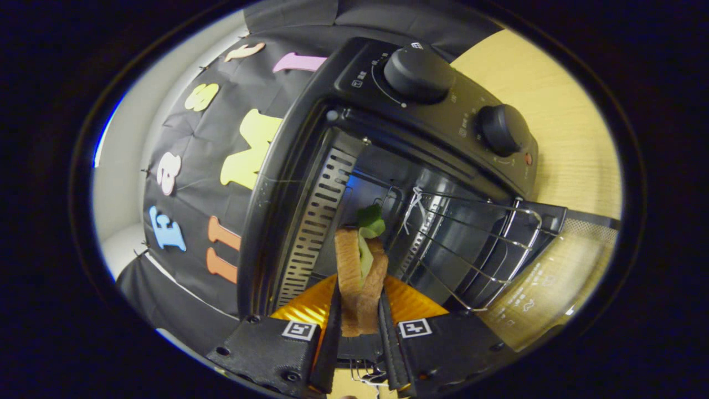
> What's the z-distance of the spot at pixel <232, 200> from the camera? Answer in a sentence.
Its depth is about 60 cm.
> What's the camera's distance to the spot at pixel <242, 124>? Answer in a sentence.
That's 58 cm.
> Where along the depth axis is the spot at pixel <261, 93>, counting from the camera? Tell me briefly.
Approximately 57 cm.
